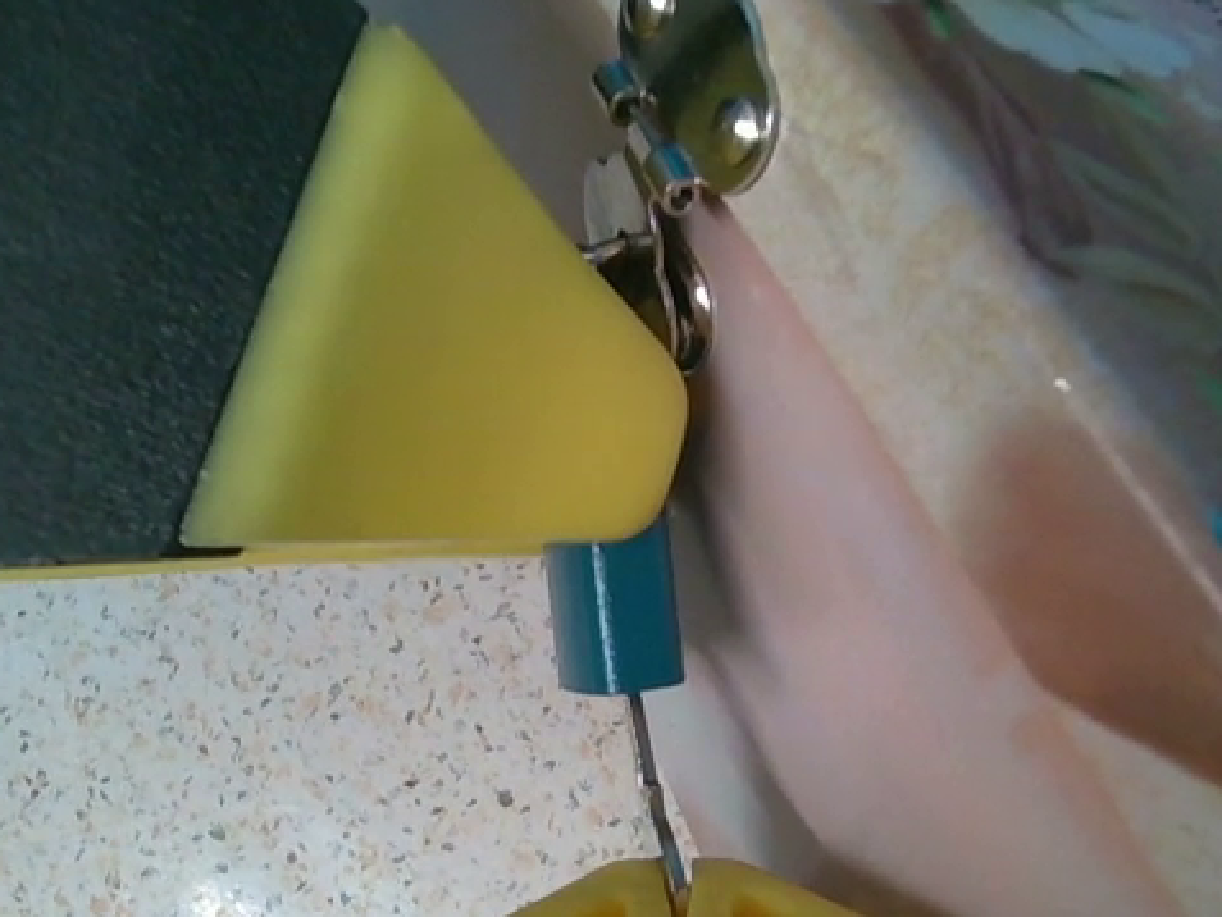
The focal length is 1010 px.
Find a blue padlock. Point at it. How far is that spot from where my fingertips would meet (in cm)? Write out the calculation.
Where the fingertips would meet: at (682, 915), depth: about 9.3 cm
Blue padlock: at (613, 610), depth: about 8.8 cm
Forward = object depth - fingertip depth = 8.8 - 9.3 = -0.5 cm
Right of the fingertips: about -0.6 cm
Down from the fingertips: about -2.9 cm
Total distance = sqrt(forward^2 + right^2 + down^2) = sqrt((-0.5)^2 + (-0.6)^2 + (-2.9)^2) = 3.0 cm
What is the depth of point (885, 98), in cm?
6.5
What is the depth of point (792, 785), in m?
0.10
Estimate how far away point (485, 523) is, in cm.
7.2
